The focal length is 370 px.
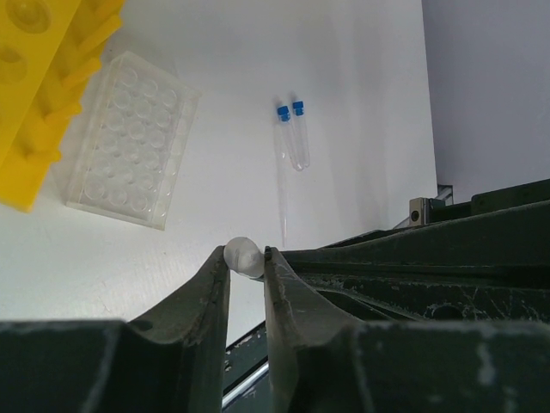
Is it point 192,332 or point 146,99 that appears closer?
point 192,332

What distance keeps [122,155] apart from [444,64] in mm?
682

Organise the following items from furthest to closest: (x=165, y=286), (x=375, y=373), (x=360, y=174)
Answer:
(x=360, y=174)
(x=165, y=286)
(x=375, y=373)

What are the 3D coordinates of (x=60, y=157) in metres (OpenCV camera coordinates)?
(-0.164, -0.038, 0.270)

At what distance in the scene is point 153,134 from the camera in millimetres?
339

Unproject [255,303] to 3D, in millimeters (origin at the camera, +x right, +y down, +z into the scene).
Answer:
(-24, 117, 446)

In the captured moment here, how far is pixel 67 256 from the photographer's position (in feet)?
0.96

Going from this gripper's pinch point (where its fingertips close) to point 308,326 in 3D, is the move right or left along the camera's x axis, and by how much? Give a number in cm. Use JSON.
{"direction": "right", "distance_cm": 1.8}

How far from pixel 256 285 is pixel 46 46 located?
325 millimetres

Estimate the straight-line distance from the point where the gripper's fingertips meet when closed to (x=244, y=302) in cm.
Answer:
30.1

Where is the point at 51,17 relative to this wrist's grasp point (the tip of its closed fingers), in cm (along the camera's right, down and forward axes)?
(-11.4, -12.5, 5.0)

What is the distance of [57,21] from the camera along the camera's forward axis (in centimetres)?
20.1

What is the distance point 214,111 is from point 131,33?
0.11 meters

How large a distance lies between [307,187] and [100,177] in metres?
0.27

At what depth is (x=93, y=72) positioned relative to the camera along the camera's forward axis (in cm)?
28.6

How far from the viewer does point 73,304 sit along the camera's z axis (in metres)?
0.30

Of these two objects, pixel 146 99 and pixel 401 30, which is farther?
pixel 401 30

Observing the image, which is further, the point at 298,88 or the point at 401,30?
the point at 401,30

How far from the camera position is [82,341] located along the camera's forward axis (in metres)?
0.03

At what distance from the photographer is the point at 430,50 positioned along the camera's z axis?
76.1 centimetres

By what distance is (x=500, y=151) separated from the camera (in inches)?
29.20

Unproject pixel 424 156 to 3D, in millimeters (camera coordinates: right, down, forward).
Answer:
(291, -98, 740)

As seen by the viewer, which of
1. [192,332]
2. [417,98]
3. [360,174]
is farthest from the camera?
[417,98]

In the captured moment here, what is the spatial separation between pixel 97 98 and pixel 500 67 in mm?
700

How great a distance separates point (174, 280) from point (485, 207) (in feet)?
0.95

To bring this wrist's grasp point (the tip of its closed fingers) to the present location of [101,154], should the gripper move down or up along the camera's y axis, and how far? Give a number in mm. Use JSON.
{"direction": "up", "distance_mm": 63}

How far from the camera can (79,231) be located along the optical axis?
0.982 ft
